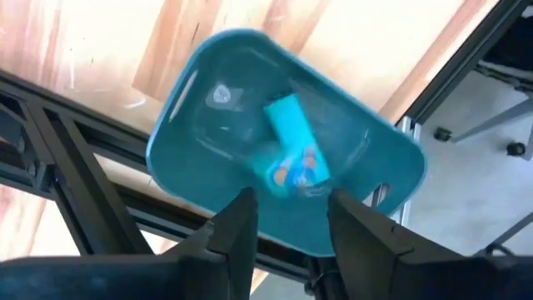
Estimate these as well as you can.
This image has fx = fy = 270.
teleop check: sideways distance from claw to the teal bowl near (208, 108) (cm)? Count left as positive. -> 5.3
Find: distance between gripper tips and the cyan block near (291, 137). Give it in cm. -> 8.4
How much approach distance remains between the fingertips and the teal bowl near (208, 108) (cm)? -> 9.5
